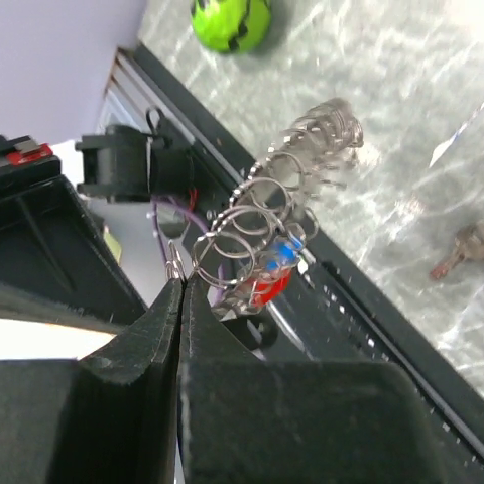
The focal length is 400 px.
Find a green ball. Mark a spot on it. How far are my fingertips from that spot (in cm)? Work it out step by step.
Where the fingertips would meet: pixel (183, 289), depth ≈ 14.9 cm
Green ball: pixel (227, 25), depth ≈ 38.4 cm
Forward = object depth - fingertip depth = 38.4 - 14.9 = 23.5 cm
Right of the fingertips ≈ 3.4 cm
Down from the fingertips ≈ -22.7 cm
Straight-line distance = √(forward² + right² + down²) = √(23.5² + 3.4² + (-22.7)²) = 32.8 cm
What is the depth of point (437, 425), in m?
0.31
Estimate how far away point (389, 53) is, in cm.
32.5
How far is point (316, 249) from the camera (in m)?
0.39
